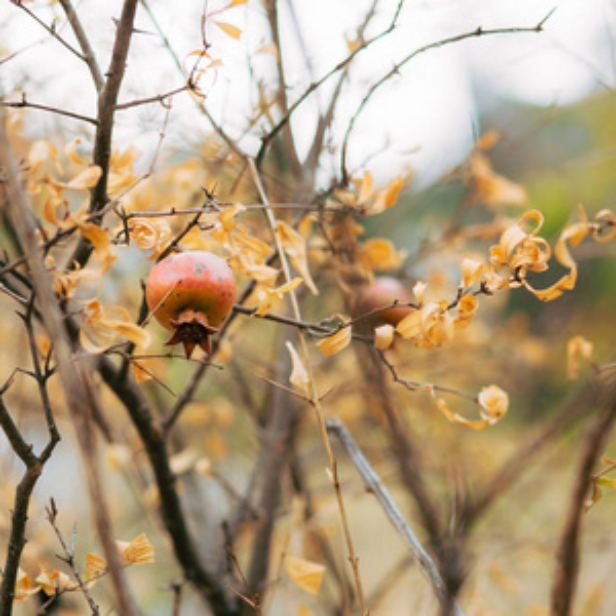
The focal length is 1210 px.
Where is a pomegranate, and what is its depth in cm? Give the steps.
Pixel: (191, 296)
Opposite edges: (189, 356), (191, 251)
Size in the image = sqrt((191 - 189)**2 + (356 - 251)**2) = 105 px
Actual size ~ 6.7 cm
Depth = focal length * actual size / size in the image = 1210 * 6.7 / 105 = 77.2 cm
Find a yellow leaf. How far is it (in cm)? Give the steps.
Pixel: (296, 253)
Opposite edges: (282, 222), (317, 294)
Size in the image = sqrt((317 - 282)**2 + (294 - 222)**2) = 80 px
Actual size ~ 5.6 cm
Depth = focal length * actual size / size in the image = 1210 * 5.6 / 80 = 84.7 cm
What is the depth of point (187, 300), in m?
0.77
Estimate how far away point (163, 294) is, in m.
0.77
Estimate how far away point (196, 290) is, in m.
0.77
